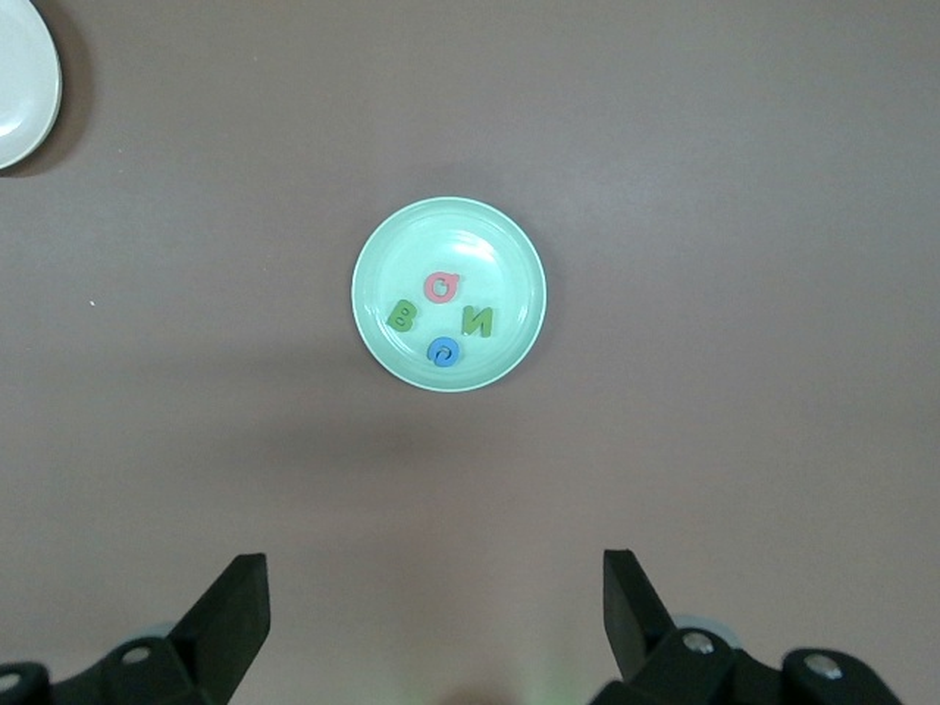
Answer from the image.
Along the line the hand is pointing, how far ahead of the fingertips does the blue letter located at x=445, y=353 lie? Tell me briefly. About 44.4 cm along the axis.
